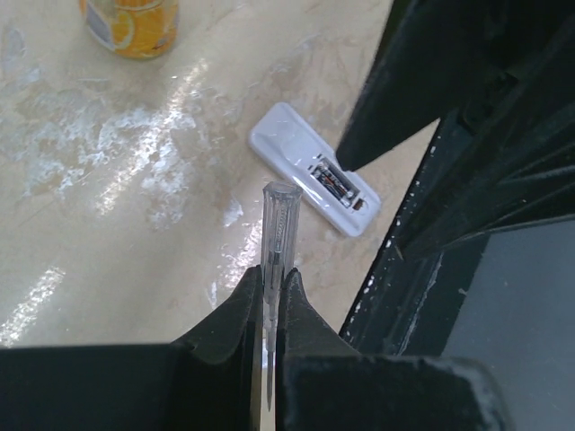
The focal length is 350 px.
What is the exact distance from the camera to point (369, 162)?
14.6 centimetres

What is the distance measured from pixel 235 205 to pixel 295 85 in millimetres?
121

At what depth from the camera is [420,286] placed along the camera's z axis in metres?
0.348

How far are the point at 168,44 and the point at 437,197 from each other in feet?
0.814

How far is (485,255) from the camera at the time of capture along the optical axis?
378mm

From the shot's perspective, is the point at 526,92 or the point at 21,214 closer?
the point at 526,92

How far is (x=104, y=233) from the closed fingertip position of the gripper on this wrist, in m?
0.166

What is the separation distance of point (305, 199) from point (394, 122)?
17.9 centimetres

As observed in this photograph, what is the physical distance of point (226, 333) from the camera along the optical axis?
80mm

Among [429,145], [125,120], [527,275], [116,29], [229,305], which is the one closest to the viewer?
[229,305]

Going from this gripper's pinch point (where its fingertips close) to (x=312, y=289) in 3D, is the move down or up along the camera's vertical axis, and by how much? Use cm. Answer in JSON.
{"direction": "down", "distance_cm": 3.9}

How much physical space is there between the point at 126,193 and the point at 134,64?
0.325ft

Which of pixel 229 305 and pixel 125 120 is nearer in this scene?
pixel 229 305

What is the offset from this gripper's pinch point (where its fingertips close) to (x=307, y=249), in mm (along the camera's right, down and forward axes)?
(21, 3, 162)

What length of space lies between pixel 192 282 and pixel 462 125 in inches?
12.65

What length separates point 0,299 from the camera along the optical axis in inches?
8.97

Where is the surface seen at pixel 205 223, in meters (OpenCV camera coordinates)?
(-0.070, 0.004, 0.279)

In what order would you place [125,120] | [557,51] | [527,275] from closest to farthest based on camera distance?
[557,51] < [125,120] < [527,275]

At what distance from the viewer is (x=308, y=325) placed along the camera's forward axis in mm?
86

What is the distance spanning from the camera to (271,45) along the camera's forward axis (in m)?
0.306

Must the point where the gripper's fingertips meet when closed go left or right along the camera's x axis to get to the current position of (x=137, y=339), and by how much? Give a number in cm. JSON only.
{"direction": "left", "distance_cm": 10.7}

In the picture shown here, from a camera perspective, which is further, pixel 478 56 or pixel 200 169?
pixel 200 169

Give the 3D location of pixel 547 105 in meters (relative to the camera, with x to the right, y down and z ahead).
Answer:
(0.056, -0.025, 0.076)

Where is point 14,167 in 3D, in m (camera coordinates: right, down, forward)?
(-0.188, -0.034, 0.234)

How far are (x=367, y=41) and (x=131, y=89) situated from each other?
0.738ft

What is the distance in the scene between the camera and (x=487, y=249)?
14.96 inches

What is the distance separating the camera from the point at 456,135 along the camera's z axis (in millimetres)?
377
